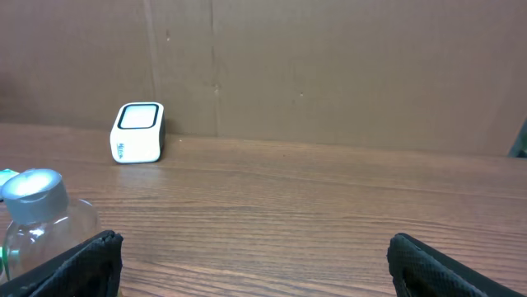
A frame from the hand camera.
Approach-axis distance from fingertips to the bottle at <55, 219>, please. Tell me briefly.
Roughly 6.9 cm ahead of the tips.

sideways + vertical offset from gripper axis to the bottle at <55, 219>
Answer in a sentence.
Move the gripper 13.9 cm left and 4.7 cm down.

